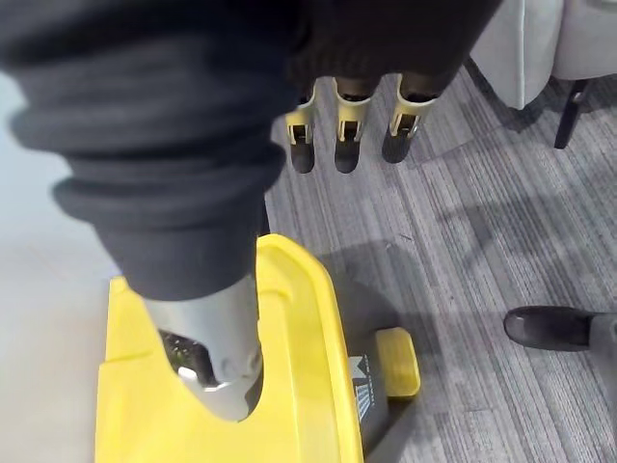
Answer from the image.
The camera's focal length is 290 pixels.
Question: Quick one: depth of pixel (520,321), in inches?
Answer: around 18.7 in

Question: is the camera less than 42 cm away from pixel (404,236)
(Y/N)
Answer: N

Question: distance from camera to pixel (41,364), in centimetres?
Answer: around 33.7 cm

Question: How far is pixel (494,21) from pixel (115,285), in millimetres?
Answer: around 577 mm

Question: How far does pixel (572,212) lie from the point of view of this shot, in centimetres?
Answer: around 48.9 cm

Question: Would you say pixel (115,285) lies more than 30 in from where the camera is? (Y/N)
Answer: N

